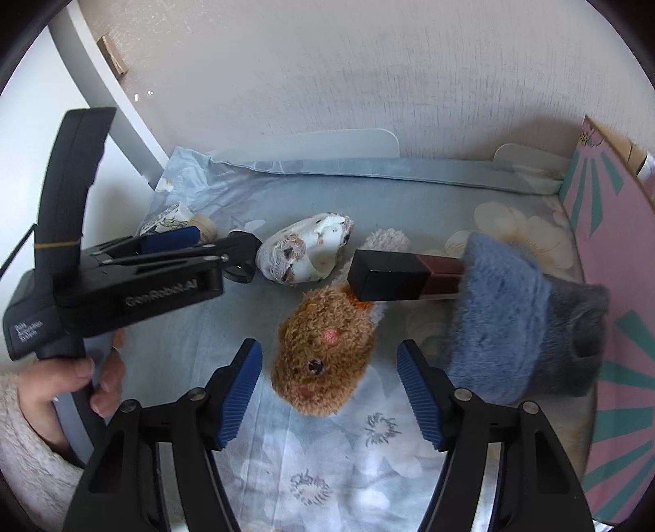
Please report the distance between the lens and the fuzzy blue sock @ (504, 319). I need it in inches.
4in
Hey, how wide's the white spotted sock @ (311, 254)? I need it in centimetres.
5cm
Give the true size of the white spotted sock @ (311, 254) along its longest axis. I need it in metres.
0.08m
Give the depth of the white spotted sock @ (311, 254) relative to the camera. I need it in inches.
7in
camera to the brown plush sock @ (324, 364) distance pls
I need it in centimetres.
12cm
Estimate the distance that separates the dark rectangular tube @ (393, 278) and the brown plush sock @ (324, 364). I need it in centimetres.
6cm
